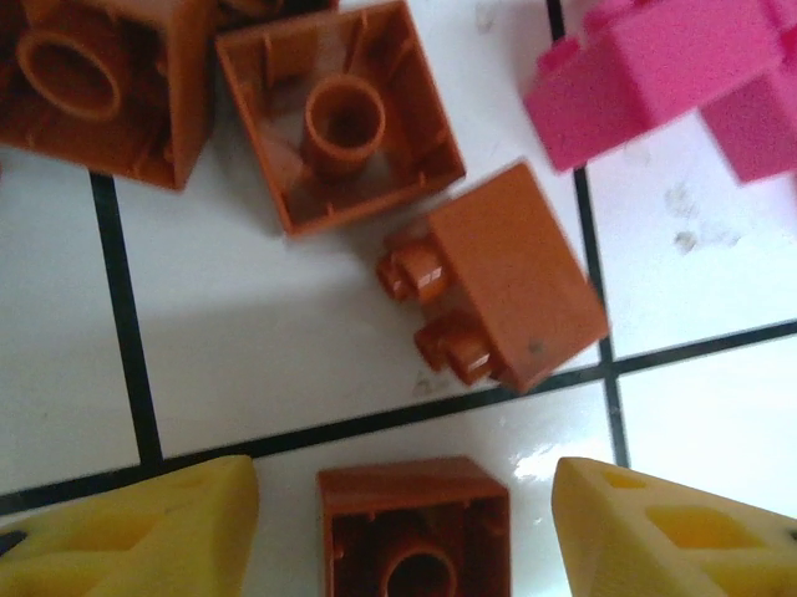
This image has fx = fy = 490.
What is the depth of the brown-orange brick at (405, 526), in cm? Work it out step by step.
True size ≈ 3.2 cm
Opposite edges: (321, 526), (509, 526)
Size in pixels = 509 - 321 = 188 px
Distance = focal length * true size / size in pixels = 490 * 3.2 / 188 = 8.3 cm
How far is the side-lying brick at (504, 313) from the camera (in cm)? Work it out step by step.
True size ≈ 3.1 cm
Opposite edges: (444, 204), (541, 379)
Size in pixels = sqrt((541 - 444)^2 + (379 - 204)^2) = 200 px
Distance = focal length * true size / size in pixels = 490 * 3.1 / 200 = 7.6 cm
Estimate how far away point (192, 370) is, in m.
0.094
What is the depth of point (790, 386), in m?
0.128
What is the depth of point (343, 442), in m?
0.100
